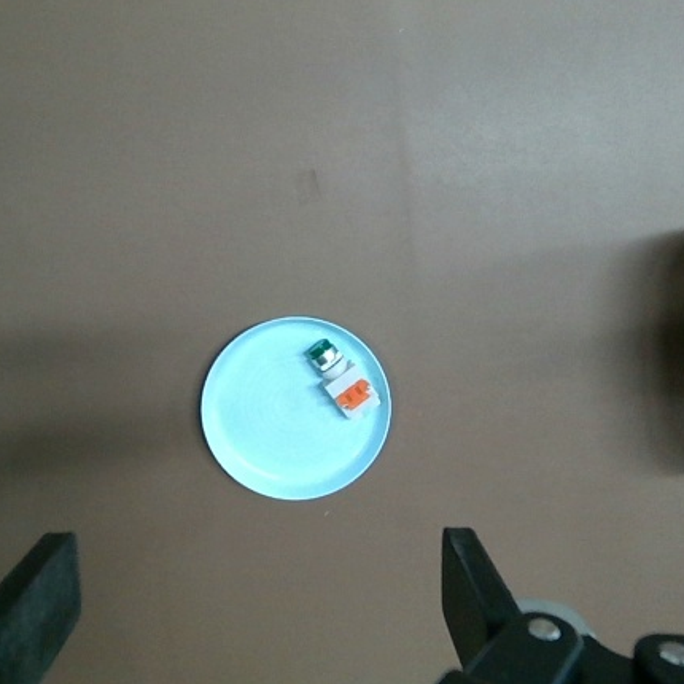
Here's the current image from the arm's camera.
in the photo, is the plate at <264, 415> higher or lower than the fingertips higher
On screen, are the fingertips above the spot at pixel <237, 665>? yes
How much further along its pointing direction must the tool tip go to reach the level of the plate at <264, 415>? 0.441 m
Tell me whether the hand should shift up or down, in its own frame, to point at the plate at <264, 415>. down
